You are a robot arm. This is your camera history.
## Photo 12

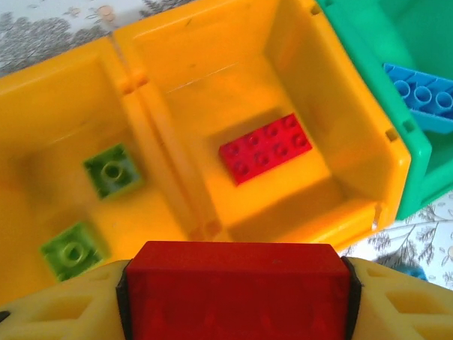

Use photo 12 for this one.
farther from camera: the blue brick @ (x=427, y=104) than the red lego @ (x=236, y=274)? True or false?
true
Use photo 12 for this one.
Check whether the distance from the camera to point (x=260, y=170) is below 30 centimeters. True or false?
true
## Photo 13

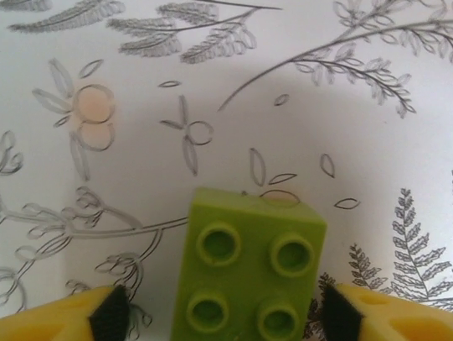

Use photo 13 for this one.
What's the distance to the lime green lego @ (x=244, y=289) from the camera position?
7.4 centimeters
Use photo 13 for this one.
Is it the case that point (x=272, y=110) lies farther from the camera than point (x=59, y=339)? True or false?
true
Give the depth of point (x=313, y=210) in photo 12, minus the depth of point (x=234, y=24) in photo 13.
14.3 centimeters
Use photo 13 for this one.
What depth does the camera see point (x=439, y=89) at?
8.9 centimeters
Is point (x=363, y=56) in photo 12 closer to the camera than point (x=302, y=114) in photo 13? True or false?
false
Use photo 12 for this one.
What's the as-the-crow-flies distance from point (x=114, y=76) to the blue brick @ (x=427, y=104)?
20.9 centimeters
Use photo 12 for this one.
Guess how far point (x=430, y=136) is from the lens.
23.4 centimeters
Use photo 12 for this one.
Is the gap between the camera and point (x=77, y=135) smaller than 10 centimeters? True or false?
false
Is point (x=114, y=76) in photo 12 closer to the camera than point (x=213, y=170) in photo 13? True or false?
false
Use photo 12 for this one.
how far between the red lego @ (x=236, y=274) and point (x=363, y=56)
15.6 centimeters
